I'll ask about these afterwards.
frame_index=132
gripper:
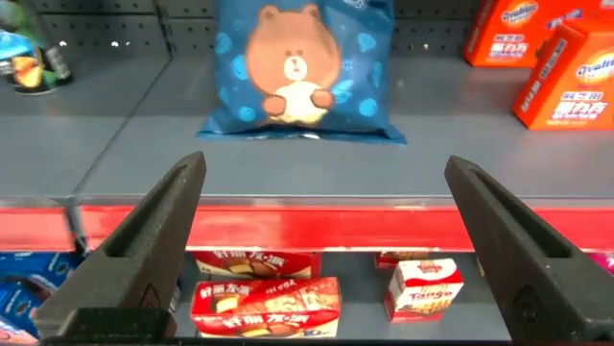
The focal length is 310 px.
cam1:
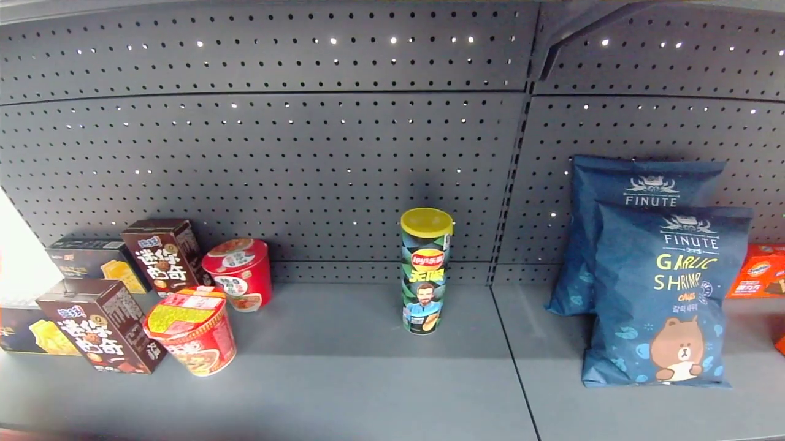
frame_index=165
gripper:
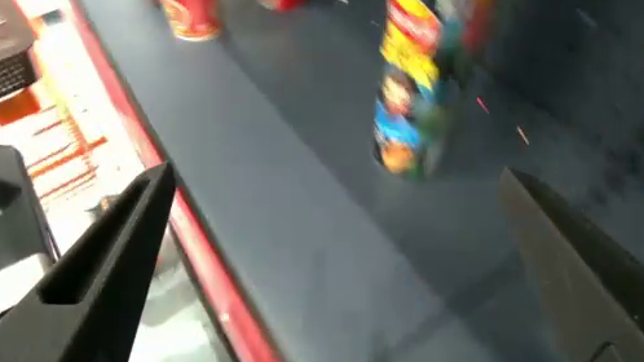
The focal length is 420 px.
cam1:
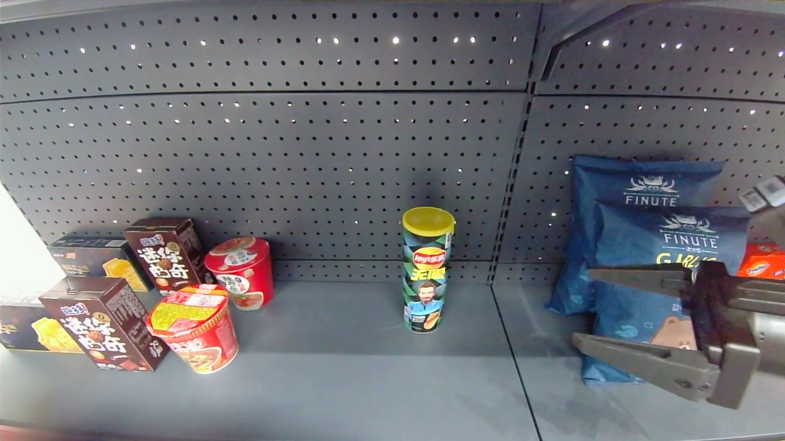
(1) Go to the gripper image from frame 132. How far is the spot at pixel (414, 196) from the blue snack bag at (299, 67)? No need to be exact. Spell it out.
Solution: Fifteen centimetres
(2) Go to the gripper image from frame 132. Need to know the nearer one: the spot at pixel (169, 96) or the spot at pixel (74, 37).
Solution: The spot at pixel (169, 96)
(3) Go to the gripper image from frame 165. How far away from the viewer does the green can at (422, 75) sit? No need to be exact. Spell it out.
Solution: Thirty-one centimetres
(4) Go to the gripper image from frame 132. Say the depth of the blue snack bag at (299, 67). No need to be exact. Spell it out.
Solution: Twenty-eight centimetres
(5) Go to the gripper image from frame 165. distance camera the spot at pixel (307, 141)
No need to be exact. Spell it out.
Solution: Forty-four centimetres
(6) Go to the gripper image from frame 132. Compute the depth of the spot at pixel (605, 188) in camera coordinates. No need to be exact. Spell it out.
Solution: Twenty-eight centimetres
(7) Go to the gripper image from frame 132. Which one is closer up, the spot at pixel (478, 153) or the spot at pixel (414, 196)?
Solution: The spot at pixel (414, 196)
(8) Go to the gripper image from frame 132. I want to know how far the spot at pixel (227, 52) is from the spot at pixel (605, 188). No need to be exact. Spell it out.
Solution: Thirty-six centimetres
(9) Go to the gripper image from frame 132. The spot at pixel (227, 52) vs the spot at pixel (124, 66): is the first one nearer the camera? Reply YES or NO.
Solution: YES
